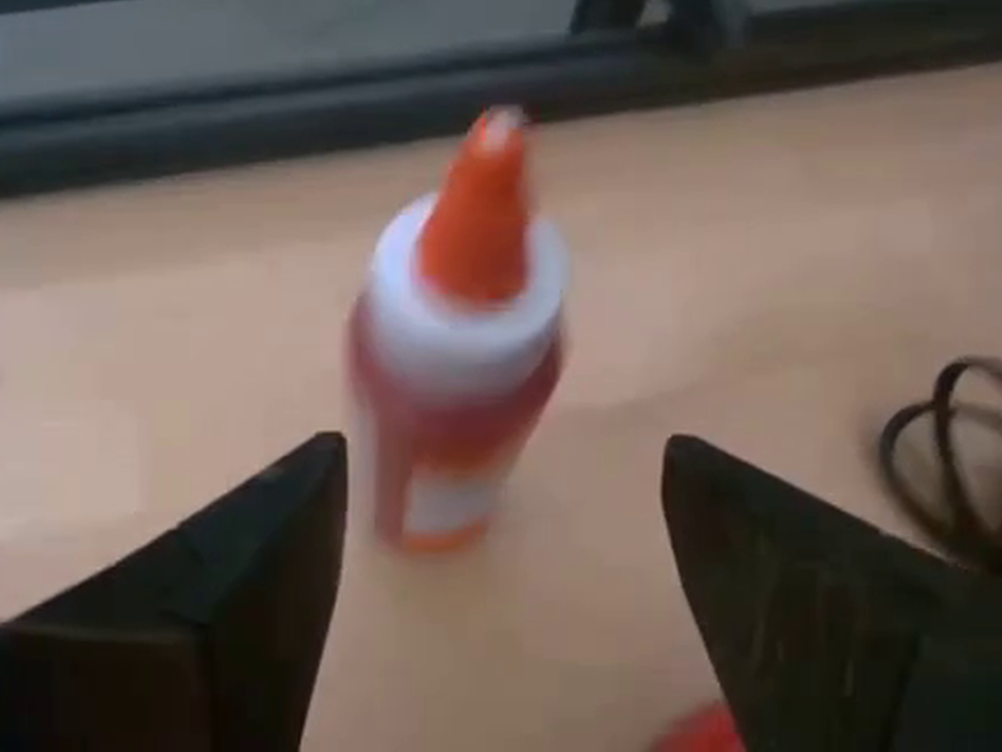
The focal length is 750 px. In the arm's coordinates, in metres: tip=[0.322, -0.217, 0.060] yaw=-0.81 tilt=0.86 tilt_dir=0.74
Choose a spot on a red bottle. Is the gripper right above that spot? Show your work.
Red bottle: pixel (461, 348)
Going straight down, the gripper lands at: (484, 568)
Offset right in the image ≈ -0.009 m
Offset up in the image ≈ 0.011 m
Image right, in the arm's axes = (cos(yaw), sin(yaw)) = (cos(-0.81), sin(-0.81)) = (0.689, -0.724)
Image up, in the arm's axes = (-sin(yaw), cos(yaw)) = (0.724, 0.689)
Move = offset right · image right + offset up · image up = -0.009 · (0.689, -0.724) + 0.011 · (0.724, 0.689) = (0.002, 0.014) m
Target = tip + move = (0.322, -0.217) + (0.002, 0.014) = (0.324, -0.203) m
Length of the move = √(0.002² + 0.014²) = 0.014 m
Lined up (within 0.02 m)? 0.014 < 0.02, so yes
